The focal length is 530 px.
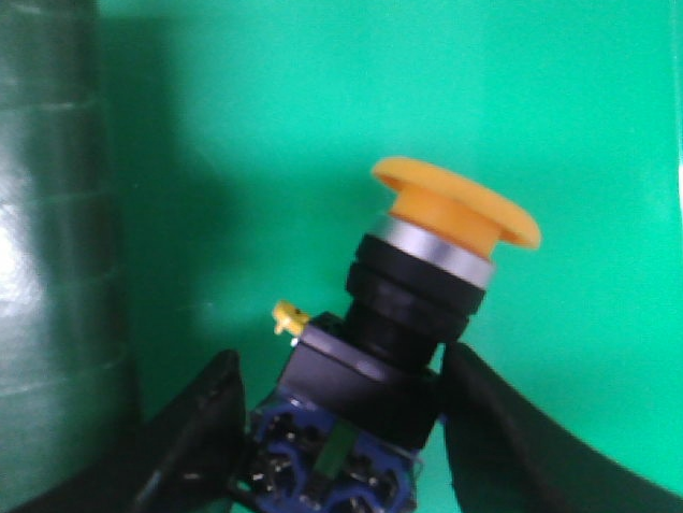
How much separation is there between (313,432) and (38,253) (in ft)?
0.187

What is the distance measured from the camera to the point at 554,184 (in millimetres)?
186

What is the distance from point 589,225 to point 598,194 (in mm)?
12

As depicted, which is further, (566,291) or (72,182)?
(566,291)

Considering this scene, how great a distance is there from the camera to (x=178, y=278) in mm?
156

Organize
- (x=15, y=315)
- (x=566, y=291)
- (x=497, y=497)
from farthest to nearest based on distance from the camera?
(x=566, y=291) → (x=15, y=315) → (x=497, y=497)

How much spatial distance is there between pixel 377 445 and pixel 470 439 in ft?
0.086

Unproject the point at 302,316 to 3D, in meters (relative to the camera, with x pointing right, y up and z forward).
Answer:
(-0.009, -0.013, 0.118)

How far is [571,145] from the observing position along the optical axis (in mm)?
188

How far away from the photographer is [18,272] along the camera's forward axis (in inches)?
3.38

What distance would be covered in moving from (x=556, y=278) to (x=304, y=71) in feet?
0.365

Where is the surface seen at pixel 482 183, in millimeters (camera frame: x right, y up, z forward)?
(48, 25, 179)

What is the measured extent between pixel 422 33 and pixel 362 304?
0.357 feet

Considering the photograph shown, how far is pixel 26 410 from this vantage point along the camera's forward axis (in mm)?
87

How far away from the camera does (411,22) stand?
173 millimetres

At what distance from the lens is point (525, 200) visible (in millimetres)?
183

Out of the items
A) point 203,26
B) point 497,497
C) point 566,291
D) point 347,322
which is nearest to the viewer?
point 497,497

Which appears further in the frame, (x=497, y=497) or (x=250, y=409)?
(x=250, y=409)

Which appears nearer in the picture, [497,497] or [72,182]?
[497,497]

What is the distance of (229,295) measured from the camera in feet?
0.524

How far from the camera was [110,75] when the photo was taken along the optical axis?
0.147 m

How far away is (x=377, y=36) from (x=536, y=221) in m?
0.082

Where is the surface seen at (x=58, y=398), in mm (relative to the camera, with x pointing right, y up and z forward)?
(-47, -24, 89)
